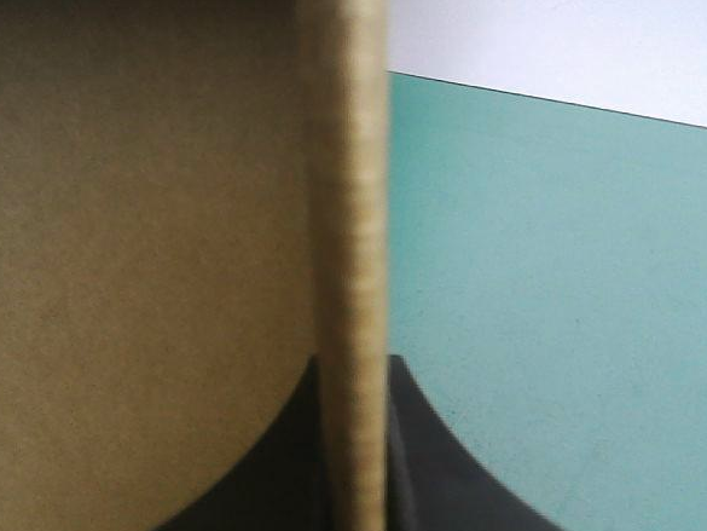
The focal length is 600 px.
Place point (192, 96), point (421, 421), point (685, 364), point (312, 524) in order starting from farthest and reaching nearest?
point (685, 364) > point (192, 96) > point (421, 421) > point (312, 524)

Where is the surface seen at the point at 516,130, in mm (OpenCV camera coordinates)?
(148, -123, 541)

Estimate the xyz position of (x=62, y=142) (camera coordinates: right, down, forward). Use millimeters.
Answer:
(-73, -31, 149)

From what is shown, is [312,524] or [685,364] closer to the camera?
[312,524]

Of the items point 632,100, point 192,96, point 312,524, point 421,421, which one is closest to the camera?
point 312,524

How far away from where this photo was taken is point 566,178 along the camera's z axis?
1.688 feet

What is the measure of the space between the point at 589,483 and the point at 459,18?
0.40m

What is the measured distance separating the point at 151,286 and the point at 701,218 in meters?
0.47

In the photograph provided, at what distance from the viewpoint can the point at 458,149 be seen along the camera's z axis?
0.53 m

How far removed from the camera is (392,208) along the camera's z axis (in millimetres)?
511

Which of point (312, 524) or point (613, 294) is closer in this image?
point (312, 524)

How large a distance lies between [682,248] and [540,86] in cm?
19.0

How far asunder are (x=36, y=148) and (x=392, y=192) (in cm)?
38.5

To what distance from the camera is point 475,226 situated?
0.50 m

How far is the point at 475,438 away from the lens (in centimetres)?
42.2

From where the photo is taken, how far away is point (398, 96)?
567 mm

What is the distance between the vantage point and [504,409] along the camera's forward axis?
43.0 cm

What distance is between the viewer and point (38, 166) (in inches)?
5.93

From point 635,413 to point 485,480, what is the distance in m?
0.40

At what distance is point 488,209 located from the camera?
505 millimetres

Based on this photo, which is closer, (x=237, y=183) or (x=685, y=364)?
(x=237, y=183)

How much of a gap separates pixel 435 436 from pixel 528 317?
38.9cm

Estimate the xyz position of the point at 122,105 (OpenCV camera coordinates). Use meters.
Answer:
(-0.056, -0.039, 0.145)
